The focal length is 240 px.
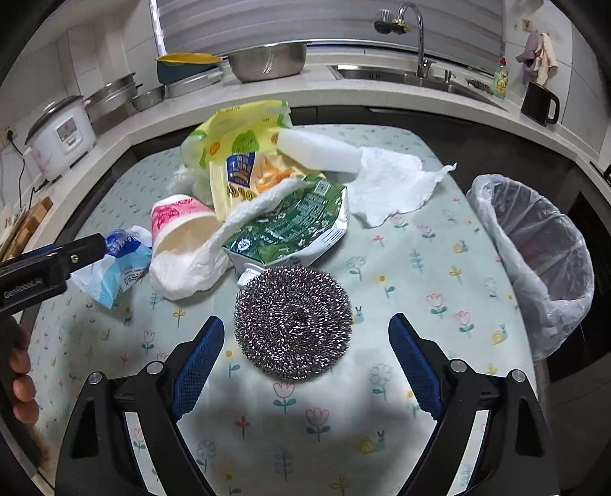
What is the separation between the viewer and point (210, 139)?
0.739 feet

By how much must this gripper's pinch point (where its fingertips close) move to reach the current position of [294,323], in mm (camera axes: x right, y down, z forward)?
(-8, 1, 2)

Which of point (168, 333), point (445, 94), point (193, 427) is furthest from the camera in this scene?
point (445, 94)

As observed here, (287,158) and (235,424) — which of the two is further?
(287,158)

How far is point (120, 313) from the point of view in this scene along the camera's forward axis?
19.1 centimetres

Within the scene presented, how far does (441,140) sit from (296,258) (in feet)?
1.813

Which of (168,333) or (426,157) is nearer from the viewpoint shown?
(168,333)

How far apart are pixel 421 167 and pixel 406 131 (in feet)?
0.586

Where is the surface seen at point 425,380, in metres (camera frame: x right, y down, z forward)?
(0.043, 0.045, 0.069)

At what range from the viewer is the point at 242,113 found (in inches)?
9.69

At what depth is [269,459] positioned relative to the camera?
11.2 centimetres

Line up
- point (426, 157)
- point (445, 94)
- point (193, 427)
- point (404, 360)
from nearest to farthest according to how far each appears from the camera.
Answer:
point (404, 360) < point (193, 427) < point (426, 157) < point (445, 94)

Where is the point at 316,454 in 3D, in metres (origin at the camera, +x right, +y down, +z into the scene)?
(0.007, 0.127, 0.113)

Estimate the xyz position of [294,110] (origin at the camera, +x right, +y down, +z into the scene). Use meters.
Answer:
(-0.026, -0.318, 0.445)

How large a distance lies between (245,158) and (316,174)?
80 millimetres

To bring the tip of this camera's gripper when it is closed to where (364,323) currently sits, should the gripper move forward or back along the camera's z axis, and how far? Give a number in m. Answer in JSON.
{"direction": "forward", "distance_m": 0.041}

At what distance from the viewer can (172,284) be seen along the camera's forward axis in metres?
0.168

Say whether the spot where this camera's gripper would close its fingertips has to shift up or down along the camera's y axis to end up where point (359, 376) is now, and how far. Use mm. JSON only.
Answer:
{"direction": "down", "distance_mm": 46}

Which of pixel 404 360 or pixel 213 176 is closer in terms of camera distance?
pixel 404 360

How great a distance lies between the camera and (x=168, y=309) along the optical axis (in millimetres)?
192

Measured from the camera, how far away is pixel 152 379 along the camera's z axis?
6.0 centimetres

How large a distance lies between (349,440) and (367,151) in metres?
0.303

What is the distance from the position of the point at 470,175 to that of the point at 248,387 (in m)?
0.742

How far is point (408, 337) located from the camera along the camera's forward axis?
8.9cm

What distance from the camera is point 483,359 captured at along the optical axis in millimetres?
135

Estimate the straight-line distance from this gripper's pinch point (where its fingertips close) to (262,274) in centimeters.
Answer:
4.2

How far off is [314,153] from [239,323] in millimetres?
187
